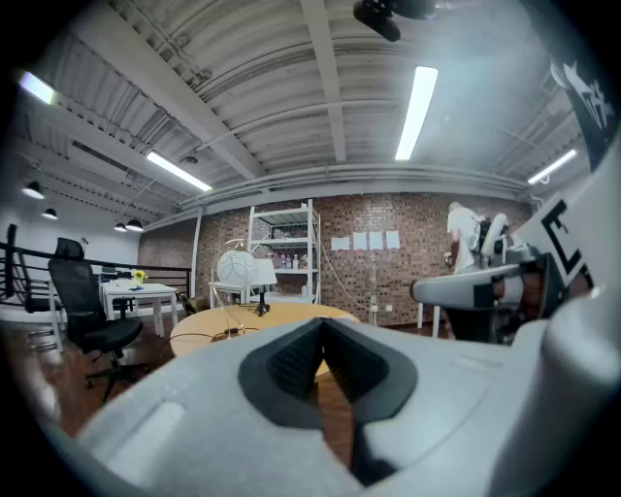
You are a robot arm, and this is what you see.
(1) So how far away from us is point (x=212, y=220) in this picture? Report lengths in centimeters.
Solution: Point (x=212, y=220) sits about 289.0 cm away.
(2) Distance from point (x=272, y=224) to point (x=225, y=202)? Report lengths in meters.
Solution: Approximately 1.419 m.
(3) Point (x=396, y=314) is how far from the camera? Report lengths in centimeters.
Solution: Point (x=396, y=314) sits about 192.0 cm away.
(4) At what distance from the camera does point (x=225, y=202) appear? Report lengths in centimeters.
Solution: It's about 288.4 cm away.
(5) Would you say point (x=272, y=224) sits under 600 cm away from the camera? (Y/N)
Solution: Y
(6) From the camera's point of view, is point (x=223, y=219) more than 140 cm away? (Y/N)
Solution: Y
